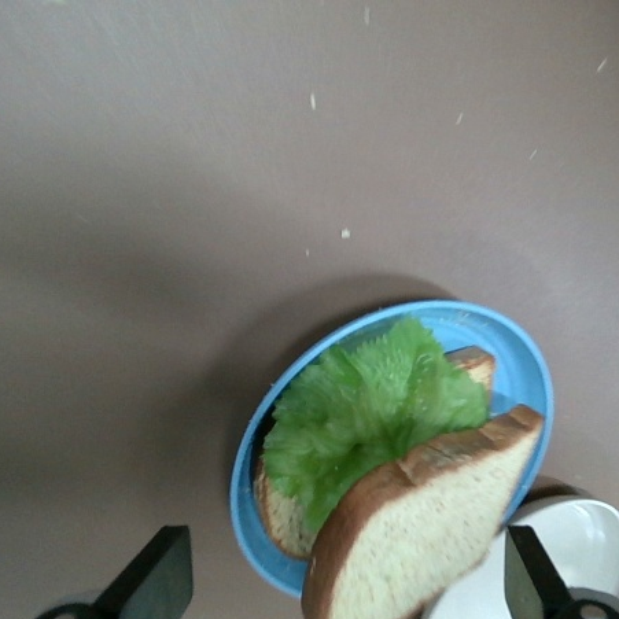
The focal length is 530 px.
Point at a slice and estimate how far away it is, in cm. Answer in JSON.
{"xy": [420, 520], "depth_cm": 22.4}
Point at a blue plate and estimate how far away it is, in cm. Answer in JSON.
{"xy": [459, 323], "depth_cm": 29.4}
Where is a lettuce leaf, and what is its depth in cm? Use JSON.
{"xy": [371, 401], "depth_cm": 25.7}
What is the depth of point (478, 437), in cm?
24.4
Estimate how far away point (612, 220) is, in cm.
33.0
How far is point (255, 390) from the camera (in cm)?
27.2
